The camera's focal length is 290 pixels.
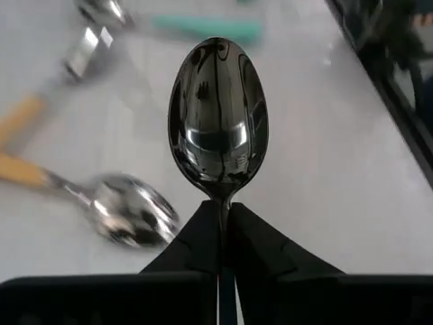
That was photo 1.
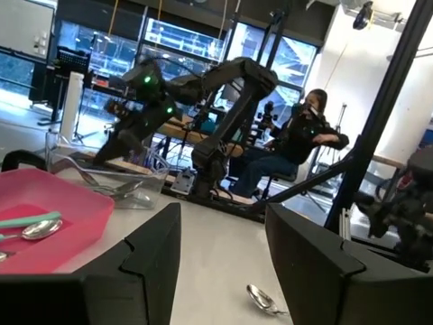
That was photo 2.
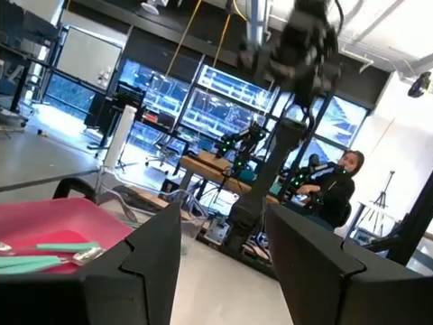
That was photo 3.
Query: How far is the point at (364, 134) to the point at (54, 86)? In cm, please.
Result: 468.0 centimeters
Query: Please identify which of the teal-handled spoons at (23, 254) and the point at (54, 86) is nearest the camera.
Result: The teal-handled spoons at (23, 254) is closest.
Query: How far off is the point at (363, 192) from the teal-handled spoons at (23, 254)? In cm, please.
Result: About 438.7 centimeters.
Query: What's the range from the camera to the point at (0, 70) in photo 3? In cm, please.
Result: It's 337.8 centimeters away.
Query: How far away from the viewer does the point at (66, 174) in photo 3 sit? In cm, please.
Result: I'd estimate 289.9 centimeters.
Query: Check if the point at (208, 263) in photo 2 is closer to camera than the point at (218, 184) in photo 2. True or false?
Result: true
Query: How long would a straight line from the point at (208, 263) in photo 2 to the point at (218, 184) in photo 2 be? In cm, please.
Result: I'd say 31.3 centimeters.
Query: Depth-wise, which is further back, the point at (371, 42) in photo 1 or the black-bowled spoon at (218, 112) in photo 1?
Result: Probably the point at (371, 42) in photo 1.
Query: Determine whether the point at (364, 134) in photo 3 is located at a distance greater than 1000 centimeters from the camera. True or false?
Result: false
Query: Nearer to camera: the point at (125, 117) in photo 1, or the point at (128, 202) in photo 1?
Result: Should be the point at (128, 202) in photo 1.
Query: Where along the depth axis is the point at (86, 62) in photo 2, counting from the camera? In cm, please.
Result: It's 358.5 centimeters away.
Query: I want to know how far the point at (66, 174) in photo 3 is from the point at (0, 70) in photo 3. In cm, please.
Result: It comes to 172.6 centimeters.
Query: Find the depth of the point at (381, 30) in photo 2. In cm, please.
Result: Roughly 416.7 centimeters.
